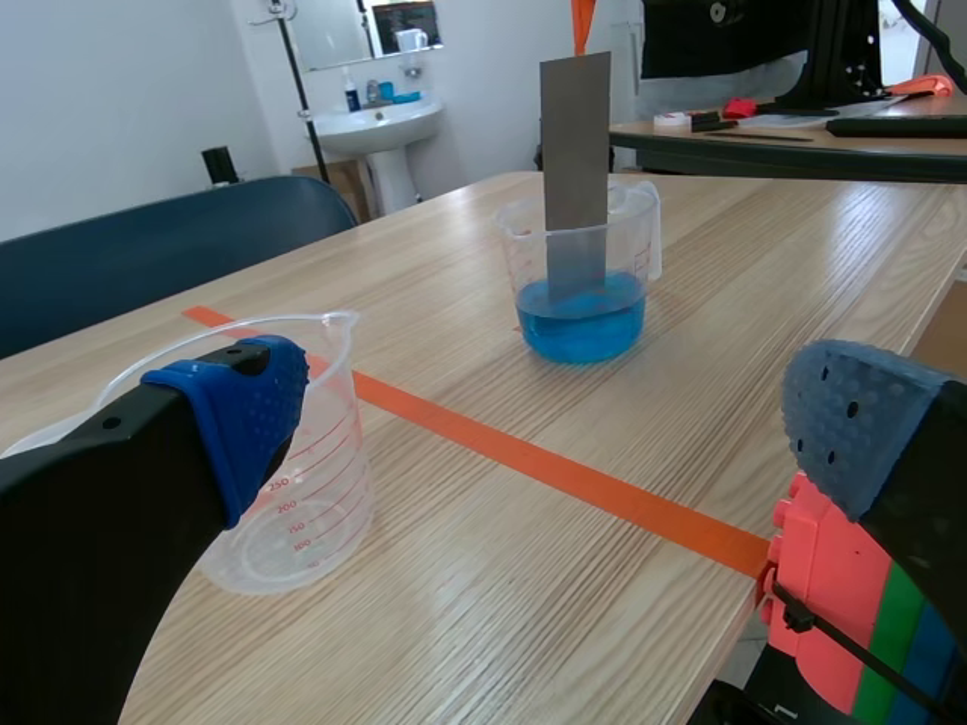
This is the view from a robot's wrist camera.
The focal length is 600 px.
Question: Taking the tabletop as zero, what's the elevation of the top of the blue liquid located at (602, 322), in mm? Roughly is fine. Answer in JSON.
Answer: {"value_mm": 49}

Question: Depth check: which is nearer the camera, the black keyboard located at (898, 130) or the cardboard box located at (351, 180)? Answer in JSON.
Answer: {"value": "black keyboard"}

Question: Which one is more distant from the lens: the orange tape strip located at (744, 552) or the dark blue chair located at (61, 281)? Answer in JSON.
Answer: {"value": "dark blue chair"}

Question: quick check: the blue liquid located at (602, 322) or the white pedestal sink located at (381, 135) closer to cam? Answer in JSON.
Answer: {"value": "blue liquid"}

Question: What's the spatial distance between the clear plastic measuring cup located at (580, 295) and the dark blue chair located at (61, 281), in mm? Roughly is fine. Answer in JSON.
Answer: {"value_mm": 547}

